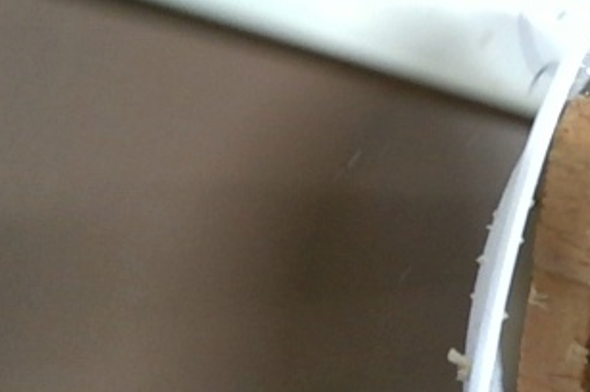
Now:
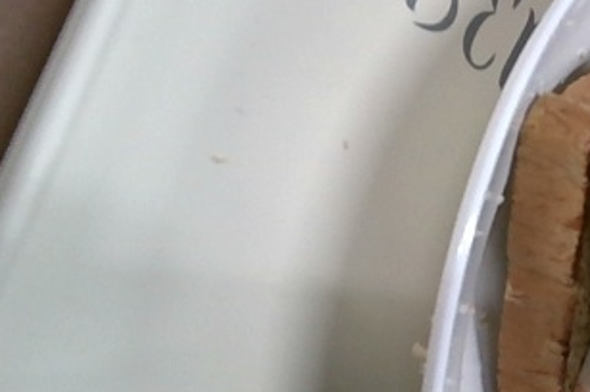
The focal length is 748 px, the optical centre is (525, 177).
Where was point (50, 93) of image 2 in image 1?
out of view
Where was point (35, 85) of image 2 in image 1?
out of view
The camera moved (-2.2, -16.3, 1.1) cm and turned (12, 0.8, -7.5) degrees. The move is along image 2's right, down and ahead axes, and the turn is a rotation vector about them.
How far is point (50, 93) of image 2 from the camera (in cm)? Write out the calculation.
Match in image 1: out of view, so can't triangulate
Depth ≈ 10.0 cm
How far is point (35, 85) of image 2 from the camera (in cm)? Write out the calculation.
Match in image 1: out of view, so can't triangulate
Depth ≈ 10.0 cm
